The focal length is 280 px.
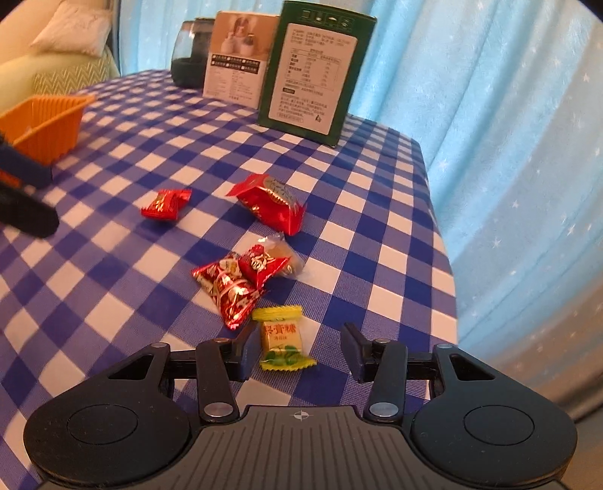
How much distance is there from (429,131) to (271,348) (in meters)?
0.611

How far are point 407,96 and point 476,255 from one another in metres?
0.429

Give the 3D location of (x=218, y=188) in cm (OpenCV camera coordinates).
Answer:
(-8.0, -7.1, 26.0)

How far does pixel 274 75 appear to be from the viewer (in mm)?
333

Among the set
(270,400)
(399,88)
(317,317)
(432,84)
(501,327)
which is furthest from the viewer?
(501,327)

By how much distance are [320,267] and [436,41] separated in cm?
56.5

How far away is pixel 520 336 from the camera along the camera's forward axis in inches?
27.50

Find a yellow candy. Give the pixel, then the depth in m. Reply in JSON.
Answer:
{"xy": [281, 337], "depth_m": 0.158}

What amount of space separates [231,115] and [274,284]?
0.327m

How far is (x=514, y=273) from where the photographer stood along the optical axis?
565 mm

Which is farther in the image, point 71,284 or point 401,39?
point 401,39

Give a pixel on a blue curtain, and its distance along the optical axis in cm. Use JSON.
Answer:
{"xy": [509, 132], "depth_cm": 44.3}

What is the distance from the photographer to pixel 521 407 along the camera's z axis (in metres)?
0.046

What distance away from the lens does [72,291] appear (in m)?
0.151

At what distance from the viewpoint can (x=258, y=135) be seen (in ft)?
1.171

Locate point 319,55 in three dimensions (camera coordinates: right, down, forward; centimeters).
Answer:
(2.4, -27.1, 29.9)

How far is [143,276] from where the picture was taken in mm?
176

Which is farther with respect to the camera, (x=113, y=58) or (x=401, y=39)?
(x=113, y=58)

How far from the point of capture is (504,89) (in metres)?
0.410
